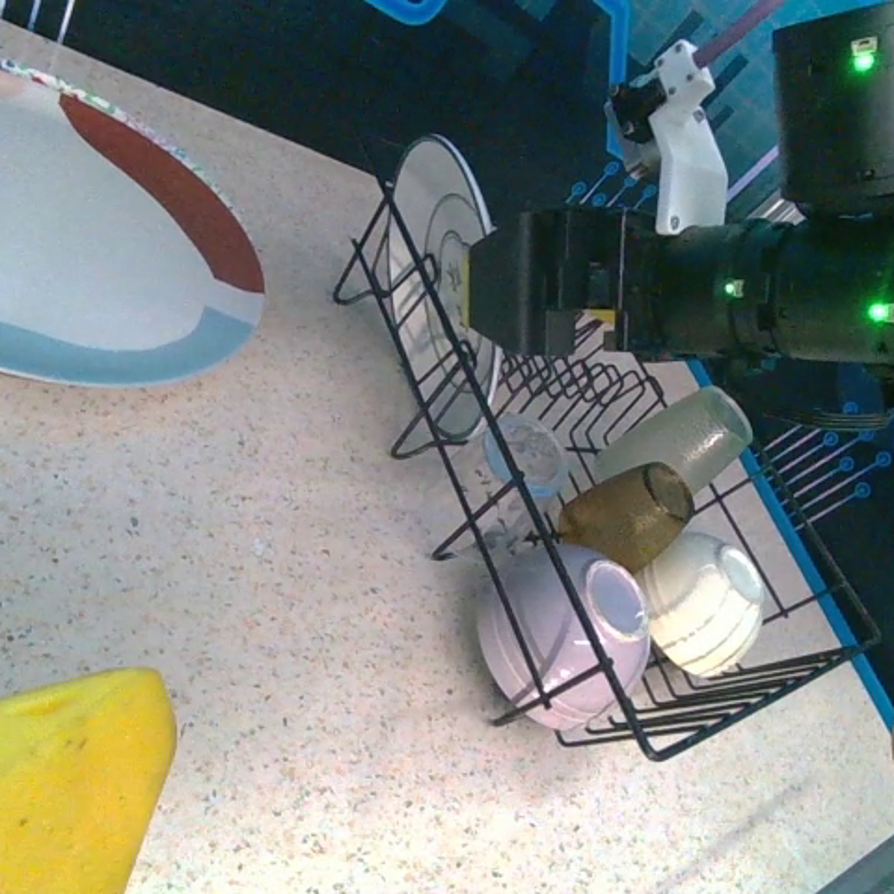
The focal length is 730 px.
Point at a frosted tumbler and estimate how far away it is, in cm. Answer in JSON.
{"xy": [678, 438], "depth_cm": 57.1}
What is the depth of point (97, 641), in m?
0.320
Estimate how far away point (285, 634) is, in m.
0.381
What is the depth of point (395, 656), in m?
0.417
